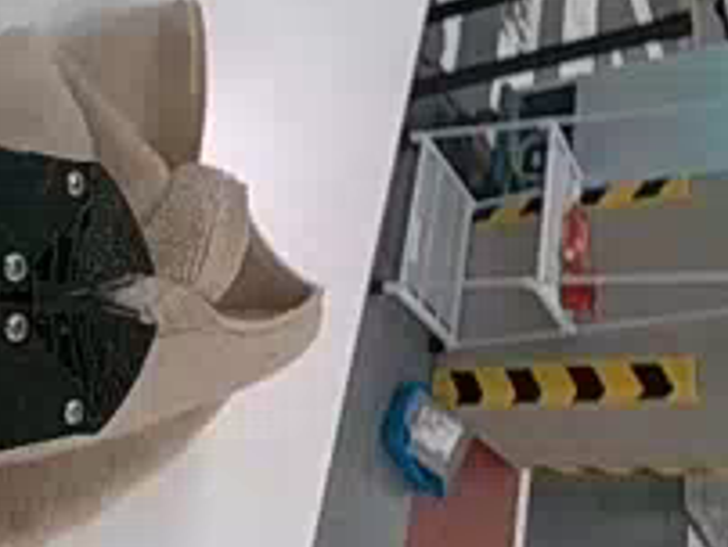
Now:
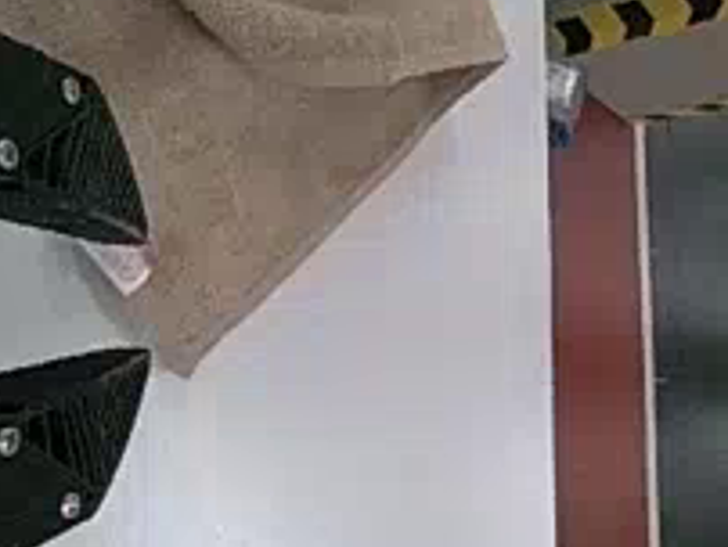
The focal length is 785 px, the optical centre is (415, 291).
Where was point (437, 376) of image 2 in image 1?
out of view
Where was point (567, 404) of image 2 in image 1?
out of view
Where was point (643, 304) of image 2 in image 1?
out of view
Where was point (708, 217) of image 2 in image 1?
out of view
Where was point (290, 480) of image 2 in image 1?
out of view
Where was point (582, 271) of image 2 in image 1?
out of view
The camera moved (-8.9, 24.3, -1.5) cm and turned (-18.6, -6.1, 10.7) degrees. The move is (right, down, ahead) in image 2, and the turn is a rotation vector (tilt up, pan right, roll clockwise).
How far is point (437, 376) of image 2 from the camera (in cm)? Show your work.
Match in image 1: out of view, so can't triangulate
Estimated depth ≈ 43.2 cm
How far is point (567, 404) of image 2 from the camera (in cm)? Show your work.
Match in image 1: out of view, so can't triangulate
Estimated depth ≈ 241.8 cm
